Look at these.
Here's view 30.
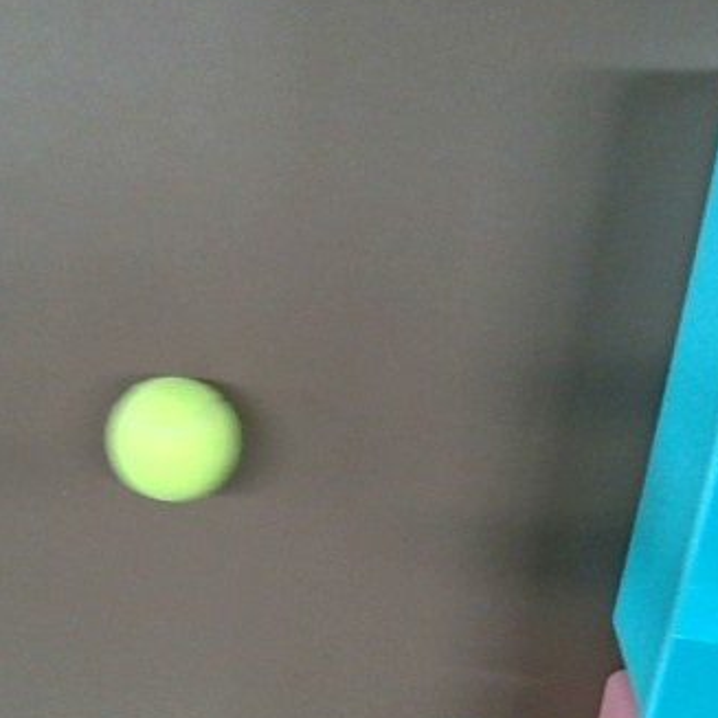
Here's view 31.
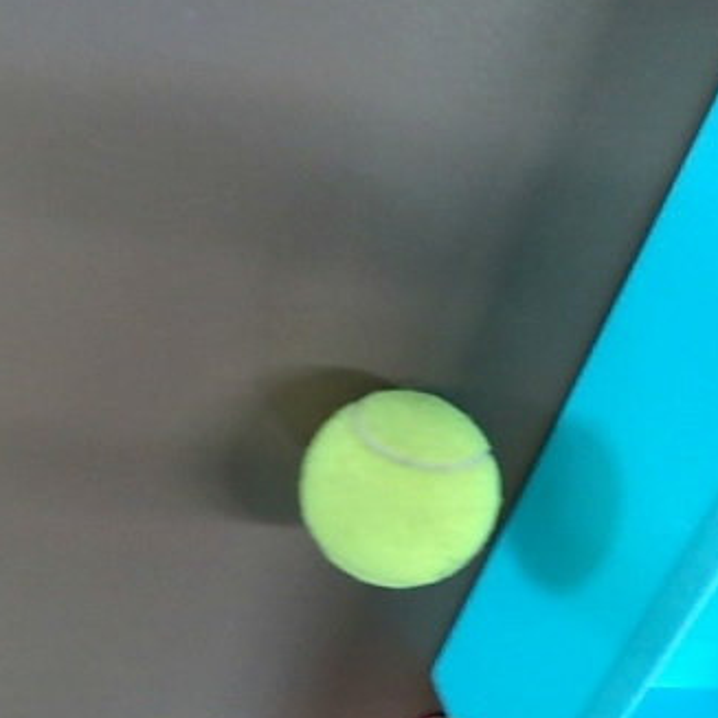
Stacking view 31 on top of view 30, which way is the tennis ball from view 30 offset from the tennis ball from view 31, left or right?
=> Left
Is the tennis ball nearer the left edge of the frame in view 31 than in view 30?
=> No
